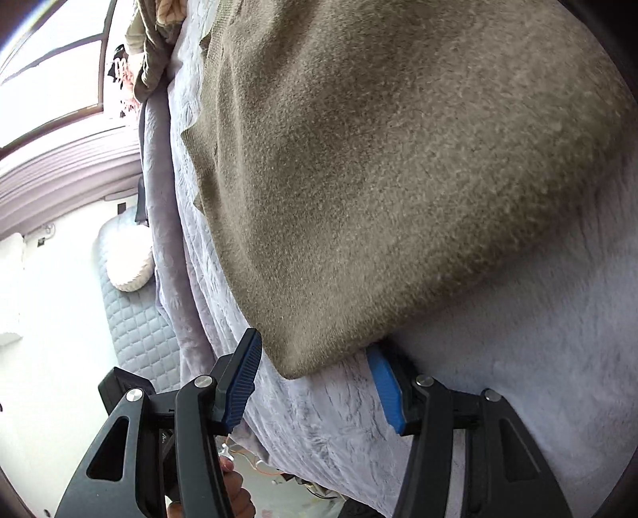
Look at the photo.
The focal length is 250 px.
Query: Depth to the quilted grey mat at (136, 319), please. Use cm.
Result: Roughly 101.9 cm from the viewpoint.
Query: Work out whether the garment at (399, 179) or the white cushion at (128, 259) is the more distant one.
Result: Probably the white cushion.
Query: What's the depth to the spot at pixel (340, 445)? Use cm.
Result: Its depth is about 16.0 cm.
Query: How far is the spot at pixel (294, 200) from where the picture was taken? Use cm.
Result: Its depth is about 10.1 cm.
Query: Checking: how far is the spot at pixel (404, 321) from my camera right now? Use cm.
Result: Depth: 7.3 cm.
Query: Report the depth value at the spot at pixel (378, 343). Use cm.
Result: Roughly 9.9 cm.
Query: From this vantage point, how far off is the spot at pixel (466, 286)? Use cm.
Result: The camera is 5.2 cm from the spot at pixel (466, 286).
